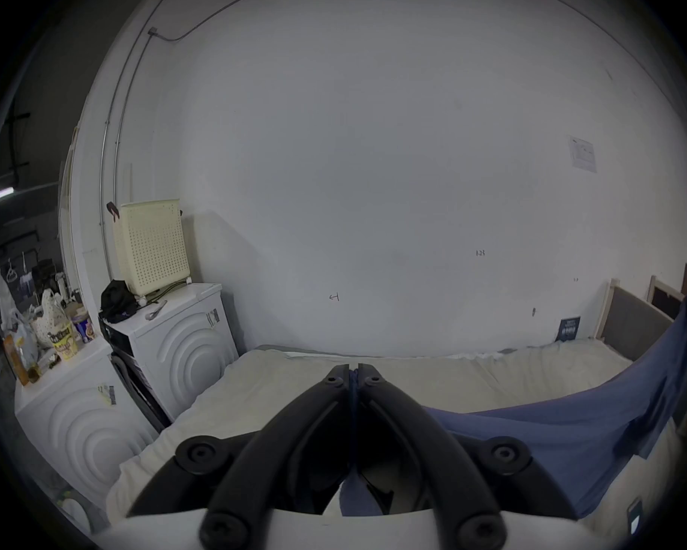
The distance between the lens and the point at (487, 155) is 64.2 cm.
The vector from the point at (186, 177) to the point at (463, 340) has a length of 184.6 cm.
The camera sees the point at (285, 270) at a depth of 101.6 cm.
